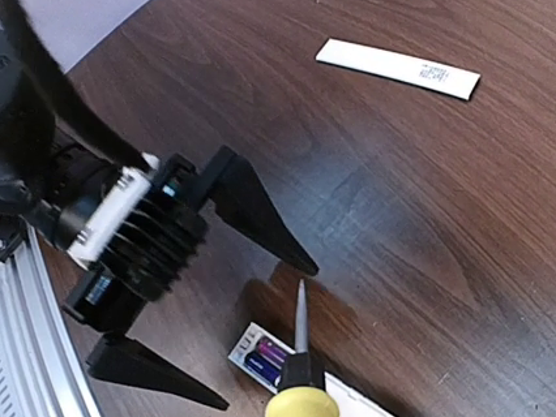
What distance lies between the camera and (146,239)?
0.526 feet

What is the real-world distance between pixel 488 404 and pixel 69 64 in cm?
70.5

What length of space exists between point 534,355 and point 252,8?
1.506ft

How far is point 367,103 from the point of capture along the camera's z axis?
35.8cm

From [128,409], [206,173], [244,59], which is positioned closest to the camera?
[206,173]

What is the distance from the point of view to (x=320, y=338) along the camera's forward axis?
28.2 cm

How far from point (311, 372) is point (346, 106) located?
289 millimetres

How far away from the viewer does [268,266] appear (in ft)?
1.057

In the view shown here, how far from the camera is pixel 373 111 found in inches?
13.85

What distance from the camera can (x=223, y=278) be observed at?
1.089 ft

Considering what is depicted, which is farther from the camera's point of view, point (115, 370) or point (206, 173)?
point (206, 173)

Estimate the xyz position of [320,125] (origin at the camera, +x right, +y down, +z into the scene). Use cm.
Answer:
(3.5, -6.9, 36.5)

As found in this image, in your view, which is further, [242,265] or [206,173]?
[242,265]

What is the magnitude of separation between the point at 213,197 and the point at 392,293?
130mm

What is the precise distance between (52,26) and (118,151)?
0.580 meters

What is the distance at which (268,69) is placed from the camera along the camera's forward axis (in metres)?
0.424

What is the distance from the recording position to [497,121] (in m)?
0.306

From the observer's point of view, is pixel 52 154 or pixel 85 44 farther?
pixel 85 44

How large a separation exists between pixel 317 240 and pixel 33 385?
30.0 centimetres

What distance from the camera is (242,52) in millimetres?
454

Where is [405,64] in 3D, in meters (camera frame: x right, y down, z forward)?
(0.108, -0.126, 0.360)

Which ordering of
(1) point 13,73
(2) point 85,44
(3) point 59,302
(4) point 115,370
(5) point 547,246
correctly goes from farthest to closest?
1. (2) point 85,44
2. (3) point 59,302
3. (5) point 547,246
4. (4) point 115,370
5. (1) point 13,73

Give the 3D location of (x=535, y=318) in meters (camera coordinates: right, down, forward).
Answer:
(0.158, 0.065, 0.234)
